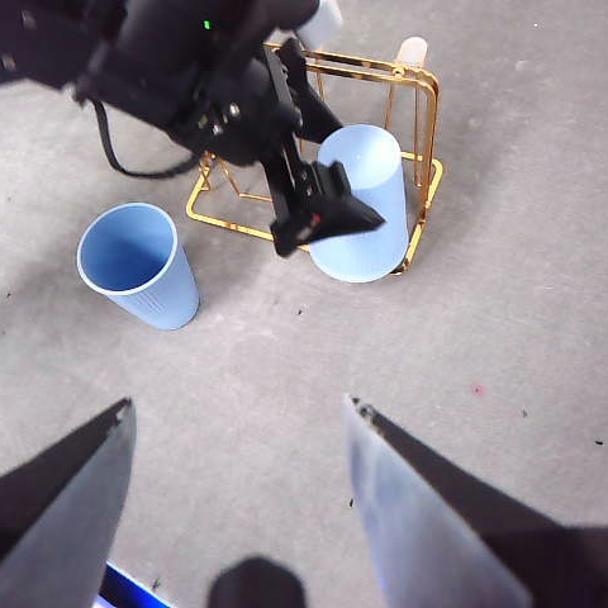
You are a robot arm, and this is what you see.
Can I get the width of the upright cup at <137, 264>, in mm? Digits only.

109

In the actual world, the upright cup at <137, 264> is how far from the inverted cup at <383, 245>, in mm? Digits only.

222

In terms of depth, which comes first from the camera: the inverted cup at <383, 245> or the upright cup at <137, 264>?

inverted cup

